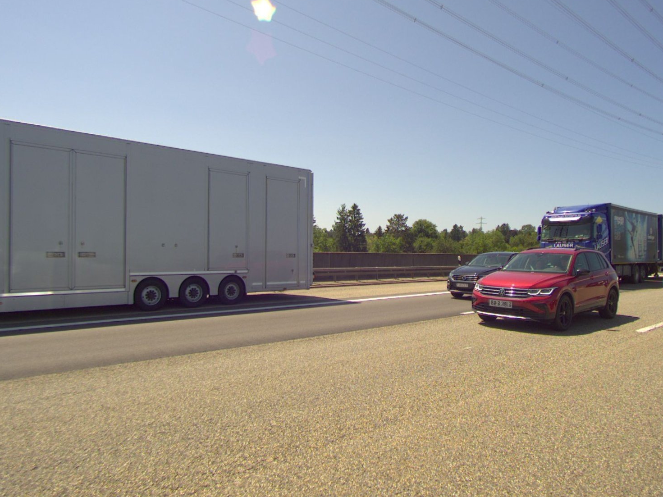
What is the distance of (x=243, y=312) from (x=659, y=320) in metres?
9.57

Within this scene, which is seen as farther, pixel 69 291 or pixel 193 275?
pixel 193 275

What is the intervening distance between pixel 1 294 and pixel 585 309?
41.1ft

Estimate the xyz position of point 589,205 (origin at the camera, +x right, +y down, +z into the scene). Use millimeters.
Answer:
(12086, -1948, 20783)

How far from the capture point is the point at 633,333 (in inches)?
330

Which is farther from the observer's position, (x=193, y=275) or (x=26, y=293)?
(x=193, y=275)

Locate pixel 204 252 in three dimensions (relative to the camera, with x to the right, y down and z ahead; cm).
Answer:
(-340, 10, 1207)

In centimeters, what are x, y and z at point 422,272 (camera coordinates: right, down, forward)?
(516, 133, 2525)

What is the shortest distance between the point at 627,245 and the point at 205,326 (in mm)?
22153

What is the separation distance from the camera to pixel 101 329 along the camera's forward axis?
839 centimetres

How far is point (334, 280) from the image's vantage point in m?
20.4

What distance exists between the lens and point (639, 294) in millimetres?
16575

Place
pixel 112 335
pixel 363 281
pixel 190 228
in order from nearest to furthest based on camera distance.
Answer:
pixel 112 335 → pixel 190 228 → pixel 363 281

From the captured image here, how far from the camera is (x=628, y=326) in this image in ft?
29.9

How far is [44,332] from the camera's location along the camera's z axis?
319 inches

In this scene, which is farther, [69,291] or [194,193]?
[194,193]

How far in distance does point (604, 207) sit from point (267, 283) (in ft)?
55.4

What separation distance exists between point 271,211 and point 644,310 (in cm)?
1057

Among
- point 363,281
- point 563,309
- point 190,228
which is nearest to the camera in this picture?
point 563,309

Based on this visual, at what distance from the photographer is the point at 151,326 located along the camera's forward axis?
878cm

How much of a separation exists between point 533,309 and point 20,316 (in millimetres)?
10701

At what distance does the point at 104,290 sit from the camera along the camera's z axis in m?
10.4

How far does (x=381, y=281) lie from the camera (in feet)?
67.8
